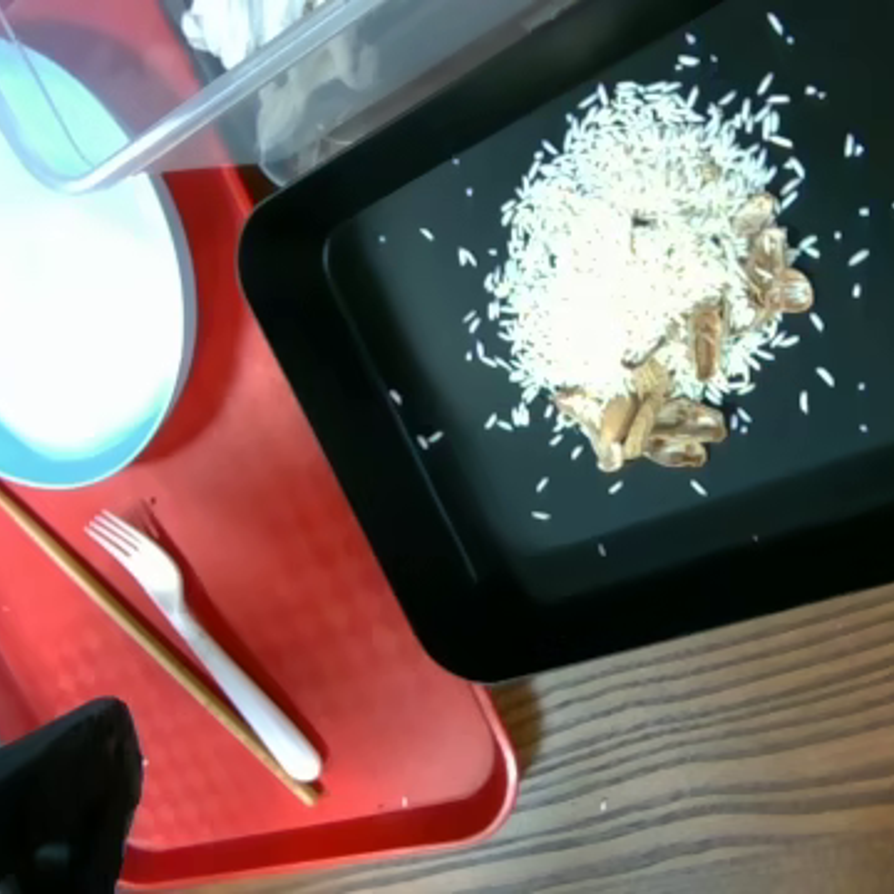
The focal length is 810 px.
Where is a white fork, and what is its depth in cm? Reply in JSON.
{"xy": [147, 562], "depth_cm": 37.4}
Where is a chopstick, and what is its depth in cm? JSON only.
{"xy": [125, 619], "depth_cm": 38.9}
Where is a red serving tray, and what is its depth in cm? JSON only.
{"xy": [229, 483], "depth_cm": 35.3}
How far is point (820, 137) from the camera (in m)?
0.242
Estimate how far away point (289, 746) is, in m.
0.380
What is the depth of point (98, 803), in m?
0.086
